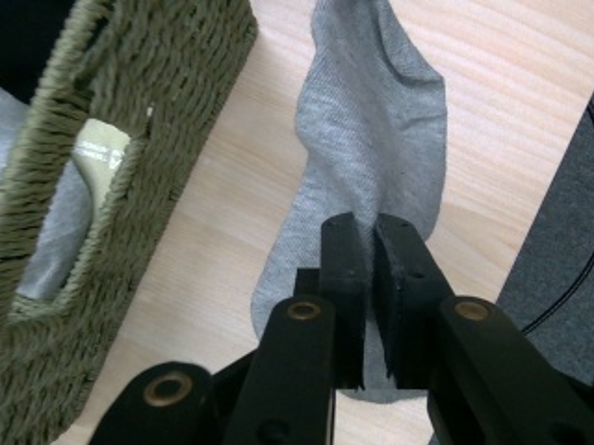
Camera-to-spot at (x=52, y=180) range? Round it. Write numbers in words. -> Thirteen centimetres
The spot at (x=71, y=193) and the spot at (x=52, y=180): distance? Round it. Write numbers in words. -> Eight centimetres
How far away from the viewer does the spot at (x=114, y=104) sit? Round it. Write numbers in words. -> Fourteen centimetres
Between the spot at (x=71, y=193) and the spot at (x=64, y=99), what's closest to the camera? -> The spot at (x=64, y=99)
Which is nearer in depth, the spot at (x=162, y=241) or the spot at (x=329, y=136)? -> The spot at (x=329, y=136)
